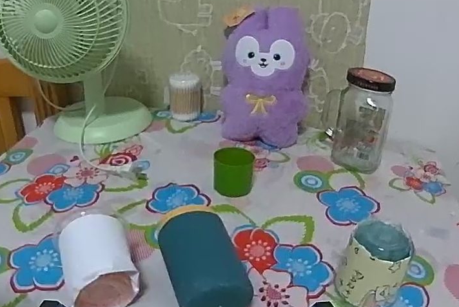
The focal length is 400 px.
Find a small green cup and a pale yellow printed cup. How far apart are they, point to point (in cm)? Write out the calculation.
Small green cup: at (232, 170), depth ≈ 48.1 cm
Pale yellow printed cup: at (376, 262), depth ≈ 30.9 cm
Offset in the image plane ≈ 14.0 cm
Depth offset = 48.1 − 30.9 = 17.2 cm
Straight-line distance = √(offset in the image plane² + depth offset²) = √(14.0² + 17.2²) = 22.2 cm
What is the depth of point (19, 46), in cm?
51.9
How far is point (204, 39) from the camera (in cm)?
65.8
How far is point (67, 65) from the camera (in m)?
0.53
